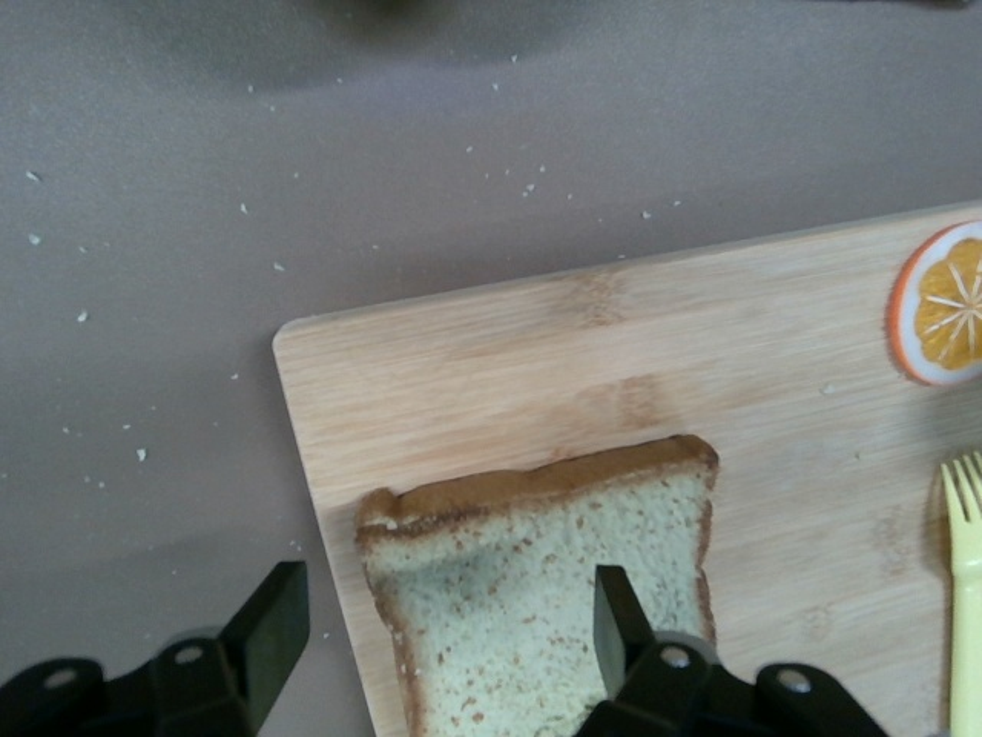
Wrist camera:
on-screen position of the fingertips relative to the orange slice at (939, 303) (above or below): Below.
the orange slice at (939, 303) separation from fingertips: 19.1 cm.
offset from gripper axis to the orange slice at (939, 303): Right: 16.7 cm and up: 7.8 cm.
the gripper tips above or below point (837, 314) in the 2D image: Below.
